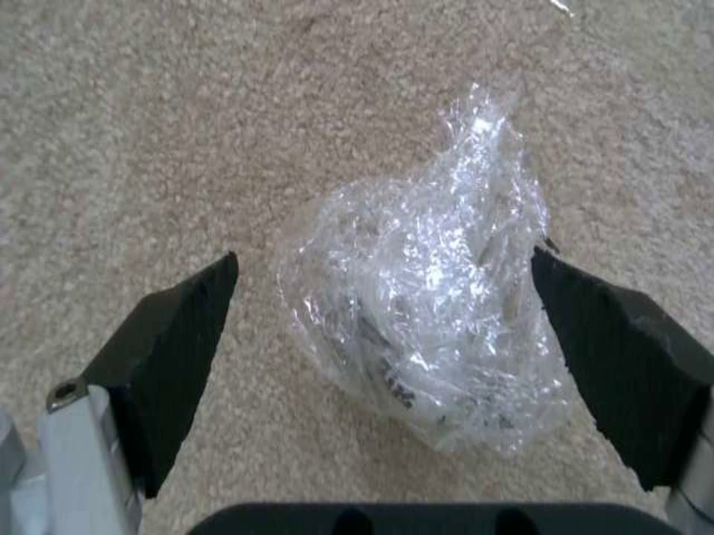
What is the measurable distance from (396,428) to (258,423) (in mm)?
56

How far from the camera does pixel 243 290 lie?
14.6 centimetres

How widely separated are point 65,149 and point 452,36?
16.3 centimetres

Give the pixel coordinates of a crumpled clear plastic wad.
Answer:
(428, 328)

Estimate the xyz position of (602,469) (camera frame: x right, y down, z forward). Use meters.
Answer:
(0.111, 0.068, 0.163)

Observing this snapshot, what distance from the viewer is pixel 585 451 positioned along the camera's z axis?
6.41 inches

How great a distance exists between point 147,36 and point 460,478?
18.8 centimetres

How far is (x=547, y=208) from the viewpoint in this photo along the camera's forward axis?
16.3 cm

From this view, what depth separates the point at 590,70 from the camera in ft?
0.56

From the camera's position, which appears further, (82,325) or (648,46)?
(648,46)

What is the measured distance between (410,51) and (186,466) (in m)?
0.16

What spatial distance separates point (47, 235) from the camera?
0.451 feet

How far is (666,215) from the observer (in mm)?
173

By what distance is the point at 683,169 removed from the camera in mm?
175

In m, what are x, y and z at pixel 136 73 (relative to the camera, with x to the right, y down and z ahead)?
(-0.088, -0.059, 0.144)

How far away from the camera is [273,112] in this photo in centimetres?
15.0
